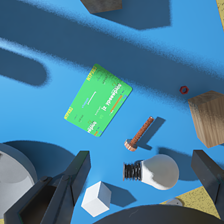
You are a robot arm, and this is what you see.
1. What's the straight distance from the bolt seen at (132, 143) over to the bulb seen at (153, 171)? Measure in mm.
46
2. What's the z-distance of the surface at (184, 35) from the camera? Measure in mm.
145
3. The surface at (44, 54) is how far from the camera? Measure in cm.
17.2
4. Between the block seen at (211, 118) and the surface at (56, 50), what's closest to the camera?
block seen at (211, 118)
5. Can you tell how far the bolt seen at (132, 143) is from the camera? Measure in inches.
7.3
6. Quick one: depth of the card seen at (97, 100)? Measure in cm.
18.3
